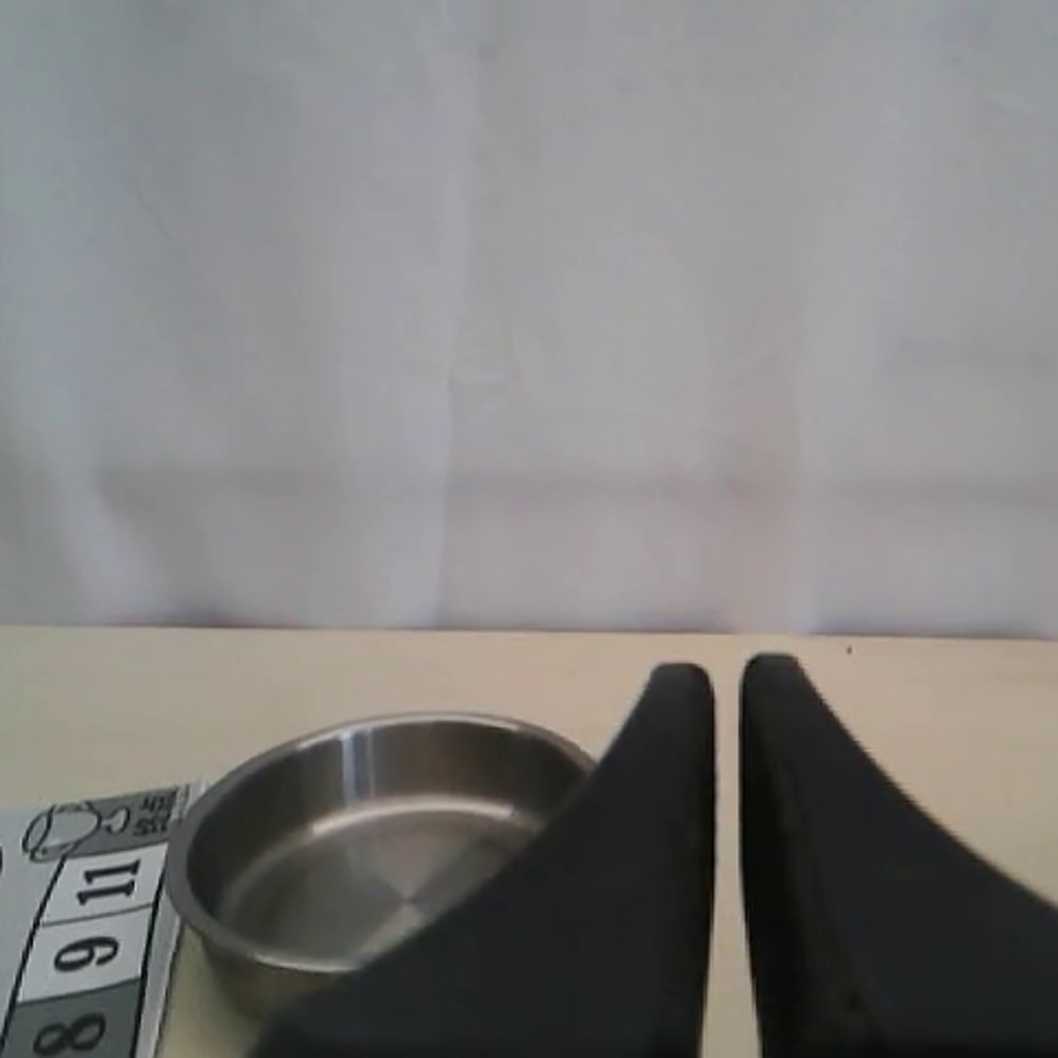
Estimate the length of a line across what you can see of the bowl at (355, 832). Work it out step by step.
Physical span: about 17.6 cm
Edges: (195, 930), (527, 726)
Apparent span = sqrt((527 - 195)^2 + (930 - 726)^2) = 390 px
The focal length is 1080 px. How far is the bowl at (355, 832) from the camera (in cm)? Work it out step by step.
Depth = focal length * physical span / apparent span = 1080 * 17.6 / 390 = 48.7 cm
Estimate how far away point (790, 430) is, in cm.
69.8
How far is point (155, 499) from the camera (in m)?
0.71
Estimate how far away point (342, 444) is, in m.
0.70
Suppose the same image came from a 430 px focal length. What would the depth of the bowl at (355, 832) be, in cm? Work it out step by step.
Depth = focal length * physical span / apparent span = 430 * 17.6 / 390 = 19.4 cm
